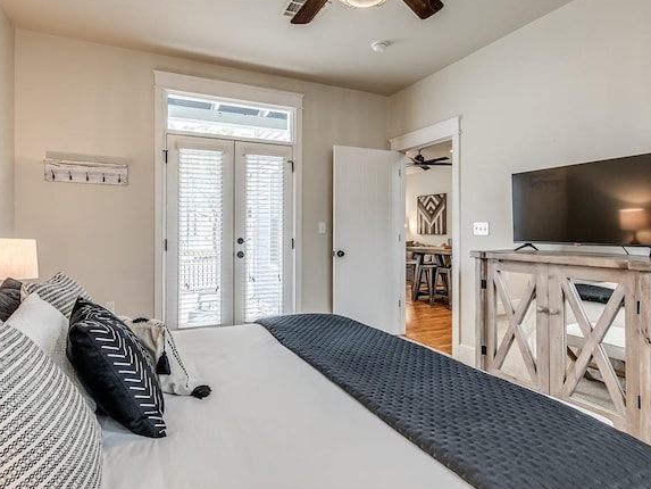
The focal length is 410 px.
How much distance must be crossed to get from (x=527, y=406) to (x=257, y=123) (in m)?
3.50

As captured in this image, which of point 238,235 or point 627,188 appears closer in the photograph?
point 627,188

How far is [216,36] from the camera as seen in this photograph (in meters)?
3.23

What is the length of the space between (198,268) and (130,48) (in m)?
1.98

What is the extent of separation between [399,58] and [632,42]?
171 cm

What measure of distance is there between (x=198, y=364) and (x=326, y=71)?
10.4 feet

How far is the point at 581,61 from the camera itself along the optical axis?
2772 millimetres

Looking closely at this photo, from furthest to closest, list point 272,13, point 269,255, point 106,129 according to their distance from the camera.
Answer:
1. point 269,255
2. point 106,129
3. point 272,13

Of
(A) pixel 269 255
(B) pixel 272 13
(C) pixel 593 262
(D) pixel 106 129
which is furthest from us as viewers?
(A) pixel 269 255

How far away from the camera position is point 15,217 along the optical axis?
10.2 ft

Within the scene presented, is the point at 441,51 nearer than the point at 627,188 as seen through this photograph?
No

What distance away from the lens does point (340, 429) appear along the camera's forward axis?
1.11m

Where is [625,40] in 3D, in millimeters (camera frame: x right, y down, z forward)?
(1818, -1237, 2533)

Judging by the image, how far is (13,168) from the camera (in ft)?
10.1

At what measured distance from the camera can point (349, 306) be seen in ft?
14.0

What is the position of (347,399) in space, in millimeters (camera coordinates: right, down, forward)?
(68, 496, 1303)

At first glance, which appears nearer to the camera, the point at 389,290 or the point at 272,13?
the point at 272,13

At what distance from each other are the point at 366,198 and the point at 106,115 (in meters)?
2.55

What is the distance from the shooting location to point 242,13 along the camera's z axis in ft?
9.43

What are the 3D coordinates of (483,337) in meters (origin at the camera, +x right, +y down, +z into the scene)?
(1.12, 0.66, 2.93)

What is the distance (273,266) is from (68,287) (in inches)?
96.6

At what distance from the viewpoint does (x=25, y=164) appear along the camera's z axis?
313 centimetres

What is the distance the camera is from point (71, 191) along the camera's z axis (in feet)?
10.8
